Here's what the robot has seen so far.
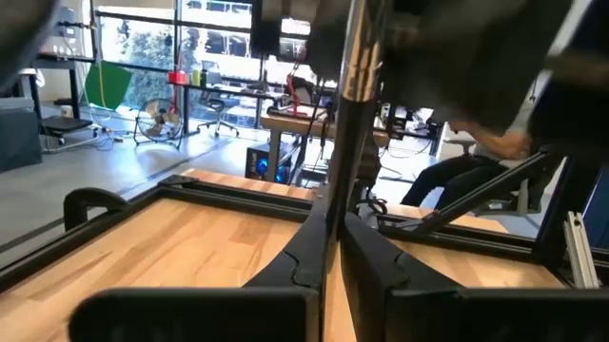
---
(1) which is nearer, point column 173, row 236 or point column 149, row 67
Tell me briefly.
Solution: Looks like point column 173, row 236.
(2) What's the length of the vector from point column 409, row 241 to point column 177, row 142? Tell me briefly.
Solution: About 3.92 m.
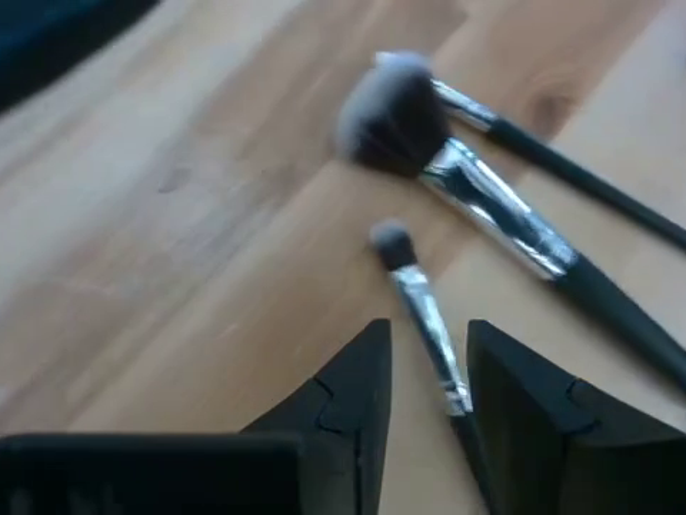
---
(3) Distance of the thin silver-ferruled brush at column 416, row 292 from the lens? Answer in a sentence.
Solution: I'd estimate 0.13 m.
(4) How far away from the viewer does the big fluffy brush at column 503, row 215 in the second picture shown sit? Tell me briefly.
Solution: Estimated at 0.13 m.
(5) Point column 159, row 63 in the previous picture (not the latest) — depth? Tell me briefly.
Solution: Looks like 3.93 m.
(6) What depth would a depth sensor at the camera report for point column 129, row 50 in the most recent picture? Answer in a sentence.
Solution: That's 0.12 m.
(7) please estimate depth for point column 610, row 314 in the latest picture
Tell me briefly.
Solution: Maybe 0.13 m.
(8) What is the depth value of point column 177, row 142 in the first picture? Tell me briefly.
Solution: Around 3.98 m.
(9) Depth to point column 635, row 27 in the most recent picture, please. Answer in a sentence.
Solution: The depth is 0.15 m.
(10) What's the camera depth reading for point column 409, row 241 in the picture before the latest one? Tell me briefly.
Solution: Estimated at 0.56 m.
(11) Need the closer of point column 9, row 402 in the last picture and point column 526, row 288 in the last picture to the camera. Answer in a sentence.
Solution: Point column 9, row 402 in the last picture is nearer the lens.
